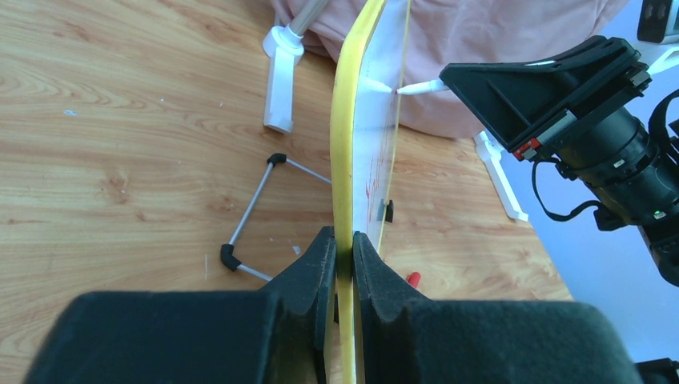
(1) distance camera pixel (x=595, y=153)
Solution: I'd say 260 mm.
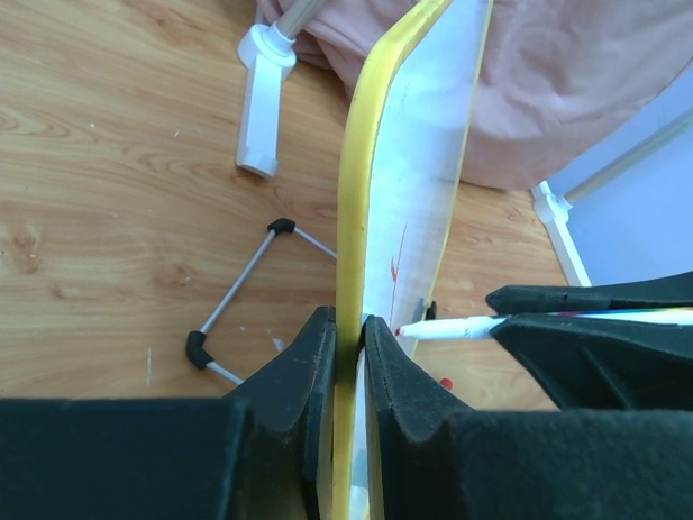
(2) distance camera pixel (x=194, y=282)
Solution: I'd say 335 mm.
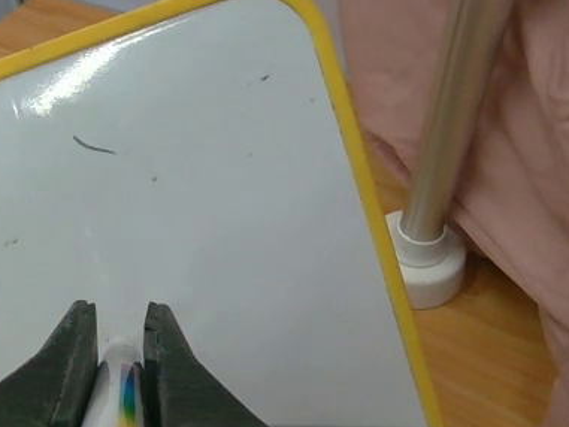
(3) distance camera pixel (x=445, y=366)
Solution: I'd say 381 mm.
